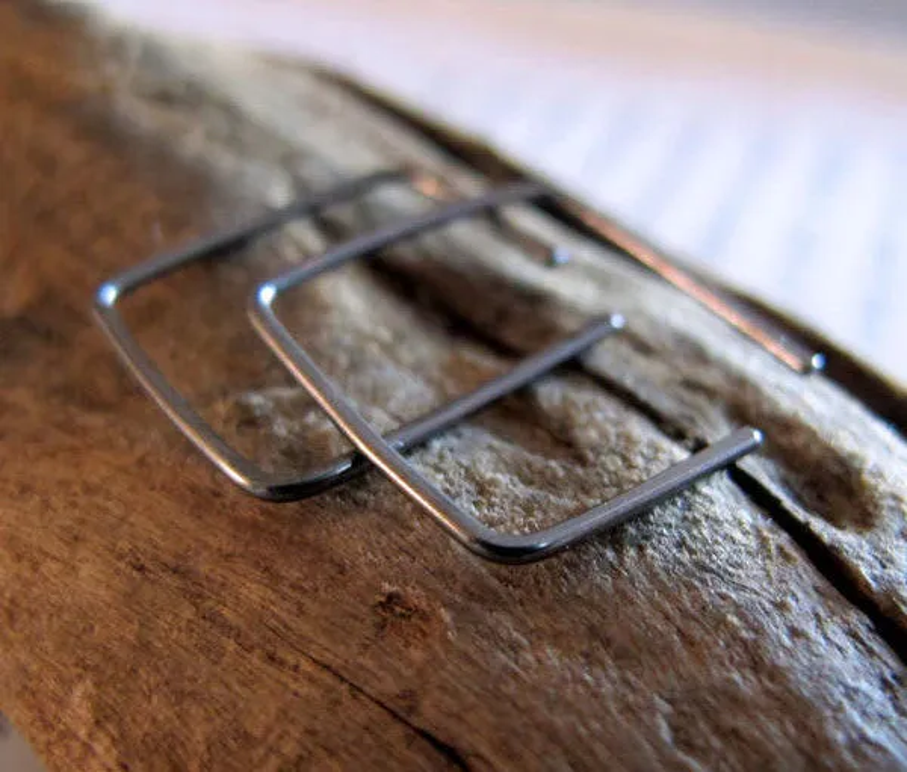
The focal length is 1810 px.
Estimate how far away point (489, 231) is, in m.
0.10
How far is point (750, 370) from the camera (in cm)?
8.4
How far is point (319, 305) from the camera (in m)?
0.09
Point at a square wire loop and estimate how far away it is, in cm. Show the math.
Pixel: (204, 432)
Endpoints: (100, 324), (608, 333)
Size in pixels = √((608 − 100)² + (333 − 324)²) = 508 px
Actual size ≈ 2.2 cm
Distance = focal length × actual size ÷ size in pixels = 1810 × 2.2 ÷ 508 = 7.8 cm
